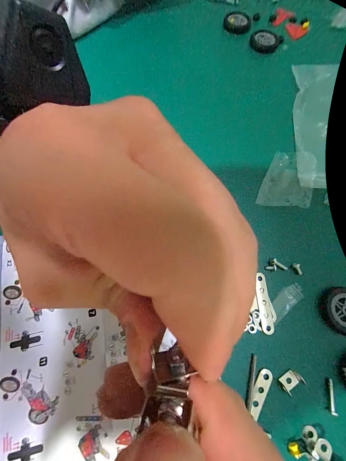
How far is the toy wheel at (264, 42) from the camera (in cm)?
25.9
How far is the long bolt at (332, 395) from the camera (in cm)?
14.3
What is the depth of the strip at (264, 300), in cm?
16.2
